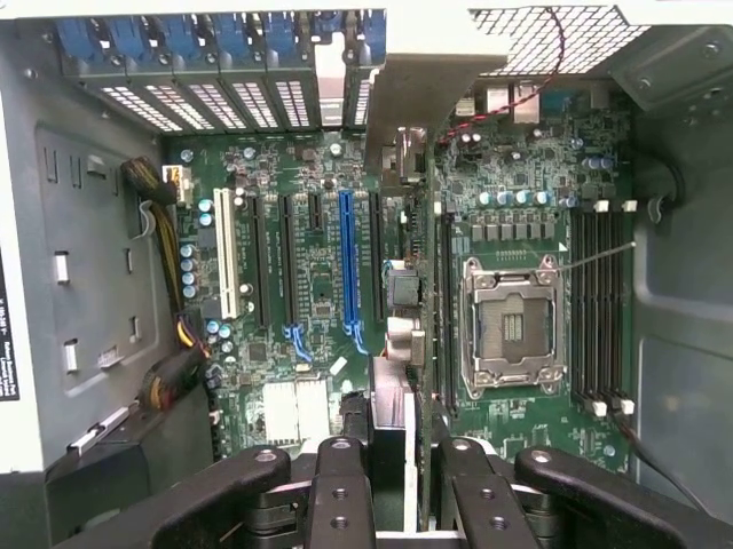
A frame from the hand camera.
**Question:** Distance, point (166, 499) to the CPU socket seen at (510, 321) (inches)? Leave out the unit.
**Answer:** 11

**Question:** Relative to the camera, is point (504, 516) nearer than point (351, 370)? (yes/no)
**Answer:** Yes

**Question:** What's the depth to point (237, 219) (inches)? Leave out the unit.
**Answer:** 12

